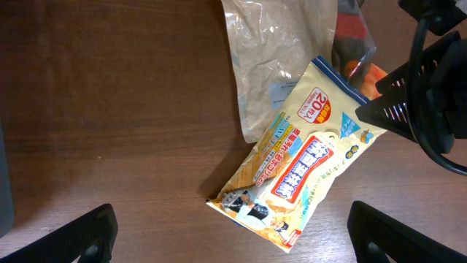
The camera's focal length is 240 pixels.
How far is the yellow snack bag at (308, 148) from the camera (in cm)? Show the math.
Physical size ≈ 21.2 cm
Edges: (249, 229), (353, 88)
Size in the image = √((353 − 249)² + (229 − 88)²) = 175 px
Depth = focal length × physical size ÷ size in the image = 240 × 21.2 ÷ 175 = 29.1 cm
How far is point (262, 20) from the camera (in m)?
0.284
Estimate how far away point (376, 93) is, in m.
0.308
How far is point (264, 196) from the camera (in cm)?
27.7
